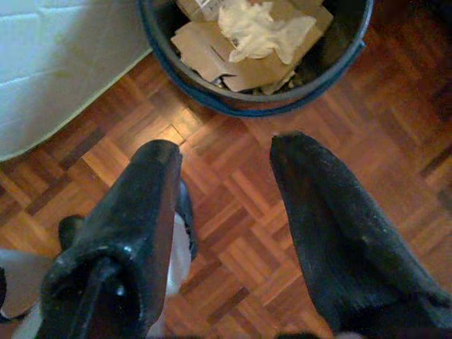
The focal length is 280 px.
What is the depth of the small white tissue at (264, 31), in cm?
42.3
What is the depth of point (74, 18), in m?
0.356
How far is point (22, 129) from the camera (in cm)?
49.3
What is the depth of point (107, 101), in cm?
59.6
